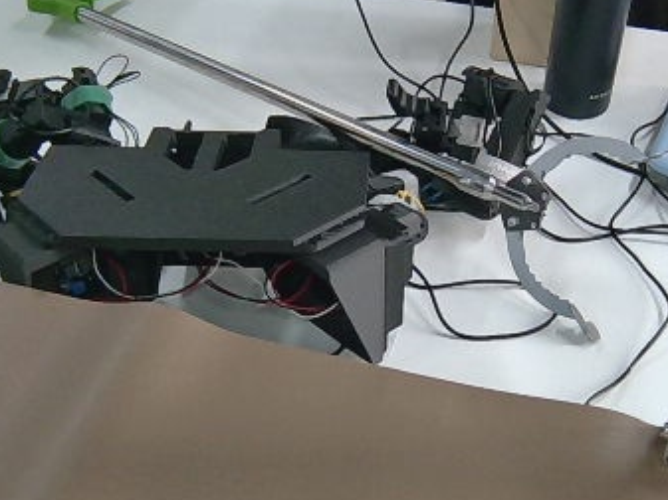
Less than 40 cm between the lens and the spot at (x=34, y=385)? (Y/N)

N

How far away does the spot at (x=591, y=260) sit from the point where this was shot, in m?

0.778 m

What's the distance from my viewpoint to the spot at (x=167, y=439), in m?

0.518 m

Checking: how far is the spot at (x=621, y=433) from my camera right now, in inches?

19.9 in

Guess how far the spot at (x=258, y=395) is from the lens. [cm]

53.9 cm

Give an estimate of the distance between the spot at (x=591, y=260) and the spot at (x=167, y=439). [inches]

16.5 in

